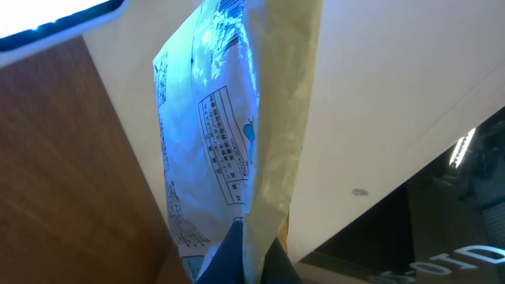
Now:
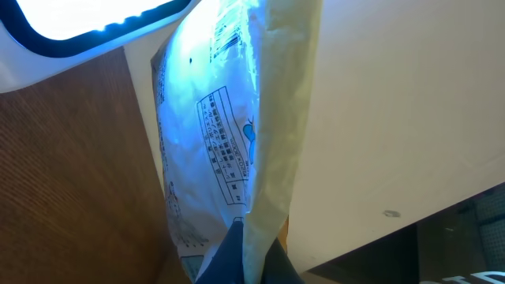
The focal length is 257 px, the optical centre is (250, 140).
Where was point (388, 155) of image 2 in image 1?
[341, 133]
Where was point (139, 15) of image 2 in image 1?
[72, 15]
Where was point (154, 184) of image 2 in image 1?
[140, 184]
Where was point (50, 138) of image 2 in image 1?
[20, 137]
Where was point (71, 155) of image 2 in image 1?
[45, 153]
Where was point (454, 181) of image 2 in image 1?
[406, 154]
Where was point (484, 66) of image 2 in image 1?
[399, 41]
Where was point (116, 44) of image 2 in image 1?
[53, 41]
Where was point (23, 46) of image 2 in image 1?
out of view
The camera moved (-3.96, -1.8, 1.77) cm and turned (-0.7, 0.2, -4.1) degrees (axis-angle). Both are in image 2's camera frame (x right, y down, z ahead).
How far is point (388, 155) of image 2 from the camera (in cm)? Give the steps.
Same point in image 1: (341, 133)
Lens distortion: small
Without the rotation = (341, 133) rotated by (0.7, -0.2, 4.1) degrees = (340, 136)
Disparity in x = 340 − 388 = -48 px
Pixels from centre = 340 − 250 = 90 px
Depth = (focal length × move right − pixels from centre × move ahead) / disparity = (257 × (-3.96) − 90 × 1.77) / (-48) = (-1017.72 − 159.3) / (-48) = -1177.02 / (-48) = 24.5 cm
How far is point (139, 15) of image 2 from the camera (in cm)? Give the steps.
Same point in image 1: (72, 15)
Lens distortion: small
Without the rotation = (72, 15) rotated by (0.7, -0.2, 4.1) degrees = (79, -2)
Disparity in x = 79 − 139 = -60 px
Pixels from centre = 79 − 250 = -171 px
Depth = (focal length × move right − pixels from centre × move ahead) / disparity = (257 × (-3.96) − (-171) × 1.77) / (-60) = (-1017.72 − (-302.67)) / (-60) = -715.05 / (-60) = 11.9 cm
